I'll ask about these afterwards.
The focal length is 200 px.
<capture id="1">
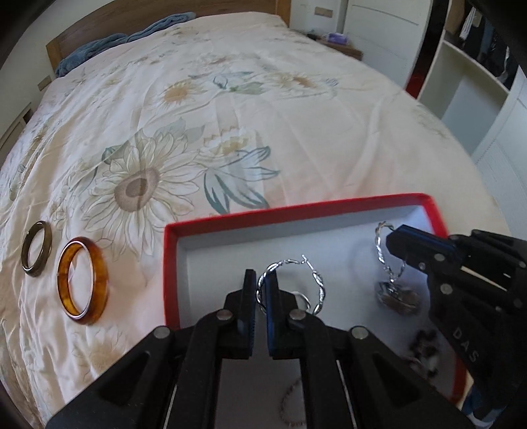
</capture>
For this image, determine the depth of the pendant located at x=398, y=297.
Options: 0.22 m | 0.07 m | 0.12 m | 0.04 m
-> 0.12 m
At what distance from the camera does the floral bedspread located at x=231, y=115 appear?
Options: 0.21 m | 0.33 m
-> 0.21 m
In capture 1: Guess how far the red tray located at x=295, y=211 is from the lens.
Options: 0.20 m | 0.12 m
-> 0.12 m
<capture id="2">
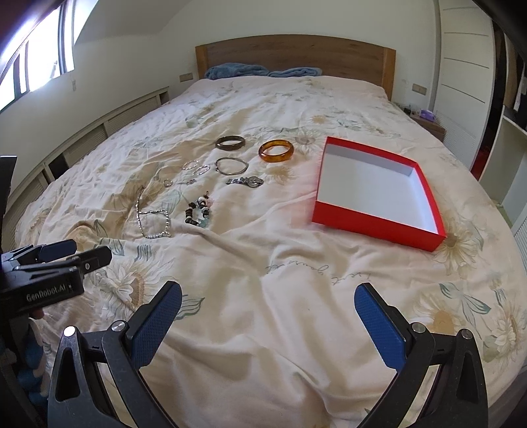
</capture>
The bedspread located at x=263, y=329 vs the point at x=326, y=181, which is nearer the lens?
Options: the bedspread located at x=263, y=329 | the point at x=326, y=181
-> the bedspread located at x=263, y=329
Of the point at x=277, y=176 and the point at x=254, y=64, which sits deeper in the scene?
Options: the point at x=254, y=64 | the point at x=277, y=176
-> the point at x=254, y=64
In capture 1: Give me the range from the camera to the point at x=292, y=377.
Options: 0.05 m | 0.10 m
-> 0.10 m
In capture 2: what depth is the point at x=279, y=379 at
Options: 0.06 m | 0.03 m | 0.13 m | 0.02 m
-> 0.13 m
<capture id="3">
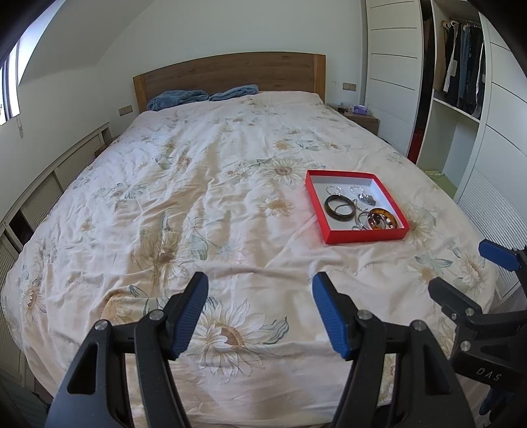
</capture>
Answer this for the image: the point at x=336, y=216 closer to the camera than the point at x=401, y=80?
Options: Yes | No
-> Yes
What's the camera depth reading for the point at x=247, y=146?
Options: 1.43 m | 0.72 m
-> 0.72 m
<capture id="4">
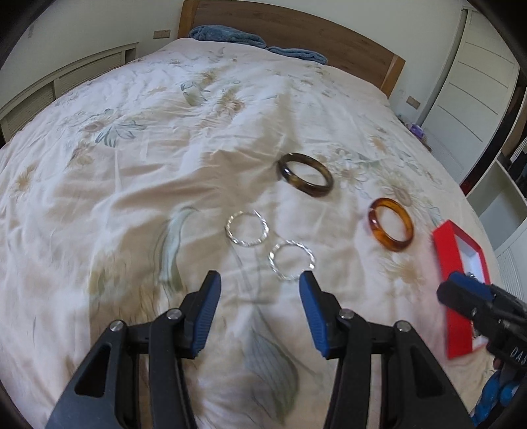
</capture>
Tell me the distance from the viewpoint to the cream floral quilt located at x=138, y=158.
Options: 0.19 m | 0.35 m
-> 0.19 m
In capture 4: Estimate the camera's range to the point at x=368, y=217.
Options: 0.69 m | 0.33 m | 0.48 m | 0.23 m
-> 0.23 m
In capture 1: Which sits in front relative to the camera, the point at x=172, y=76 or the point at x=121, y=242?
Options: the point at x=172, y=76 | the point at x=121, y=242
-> the point at x=121, y=242
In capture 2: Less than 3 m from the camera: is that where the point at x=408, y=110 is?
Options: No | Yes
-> Yes
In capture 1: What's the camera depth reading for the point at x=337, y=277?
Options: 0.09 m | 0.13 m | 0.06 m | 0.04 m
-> 0.13 m
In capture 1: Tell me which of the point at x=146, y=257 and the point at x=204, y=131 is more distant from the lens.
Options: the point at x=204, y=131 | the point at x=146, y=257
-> the point at x=204, y=131
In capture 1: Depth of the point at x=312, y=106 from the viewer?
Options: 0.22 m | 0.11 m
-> 0.22 m
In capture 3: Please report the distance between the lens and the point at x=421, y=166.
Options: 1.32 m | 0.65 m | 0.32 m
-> 1.32 m
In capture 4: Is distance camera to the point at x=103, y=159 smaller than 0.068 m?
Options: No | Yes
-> No
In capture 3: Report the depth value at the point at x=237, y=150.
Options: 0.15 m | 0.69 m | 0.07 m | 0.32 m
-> 0.69 m
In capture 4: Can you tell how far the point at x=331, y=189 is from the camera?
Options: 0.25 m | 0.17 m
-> 0.25 m
